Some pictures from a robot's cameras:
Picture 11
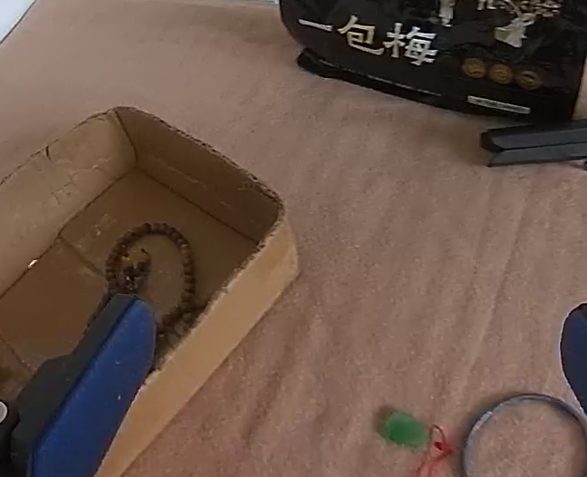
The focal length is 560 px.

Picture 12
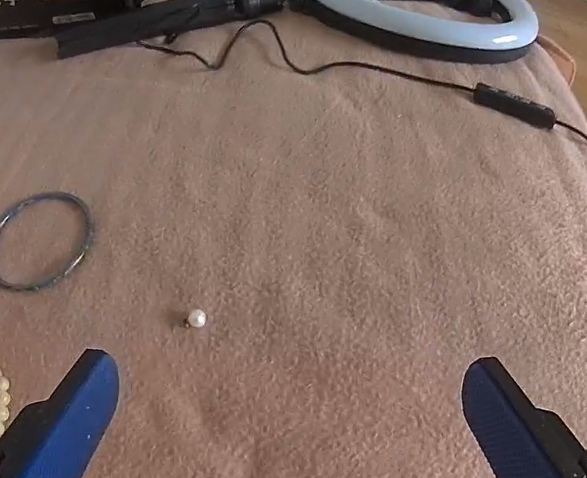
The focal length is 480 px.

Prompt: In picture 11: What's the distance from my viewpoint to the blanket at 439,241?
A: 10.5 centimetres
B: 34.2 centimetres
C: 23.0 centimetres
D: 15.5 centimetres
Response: B

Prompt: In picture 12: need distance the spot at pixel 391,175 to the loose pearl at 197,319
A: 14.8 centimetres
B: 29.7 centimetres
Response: A

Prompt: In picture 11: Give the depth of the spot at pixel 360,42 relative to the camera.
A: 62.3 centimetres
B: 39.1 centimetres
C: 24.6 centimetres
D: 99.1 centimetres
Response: B

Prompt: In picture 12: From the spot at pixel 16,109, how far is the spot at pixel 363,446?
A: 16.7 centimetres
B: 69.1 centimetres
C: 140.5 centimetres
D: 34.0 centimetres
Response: D

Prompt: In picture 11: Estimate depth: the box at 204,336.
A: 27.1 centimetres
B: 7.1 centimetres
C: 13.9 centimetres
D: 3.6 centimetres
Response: A

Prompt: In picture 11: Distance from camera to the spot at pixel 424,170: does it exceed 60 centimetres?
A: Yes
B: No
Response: B

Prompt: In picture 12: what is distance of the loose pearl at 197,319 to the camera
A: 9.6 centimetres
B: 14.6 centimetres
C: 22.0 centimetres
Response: C

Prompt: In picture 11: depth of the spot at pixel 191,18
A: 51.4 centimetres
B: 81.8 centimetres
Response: A

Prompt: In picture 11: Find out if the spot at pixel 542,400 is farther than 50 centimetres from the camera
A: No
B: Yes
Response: A

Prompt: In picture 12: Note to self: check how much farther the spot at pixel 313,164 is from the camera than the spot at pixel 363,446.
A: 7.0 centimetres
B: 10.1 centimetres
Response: B

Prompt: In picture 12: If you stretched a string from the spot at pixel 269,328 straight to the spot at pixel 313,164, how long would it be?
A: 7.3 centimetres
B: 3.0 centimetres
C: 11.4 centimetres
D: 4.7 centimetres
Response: C

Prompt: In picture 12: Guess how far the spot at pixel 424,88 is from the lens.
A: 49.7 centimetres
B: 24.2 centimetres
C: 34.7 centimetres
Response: C

